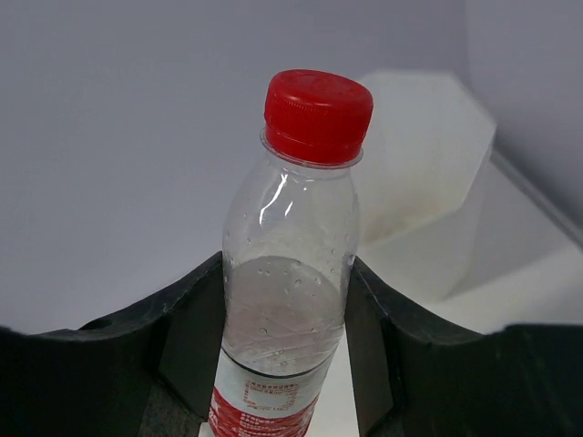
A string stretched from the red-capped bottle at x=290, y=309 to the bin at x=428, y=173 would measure 46cm.
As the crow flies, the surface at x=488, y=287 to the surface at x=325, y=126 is 51cm.
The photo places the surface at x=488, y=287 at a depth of 51cm.
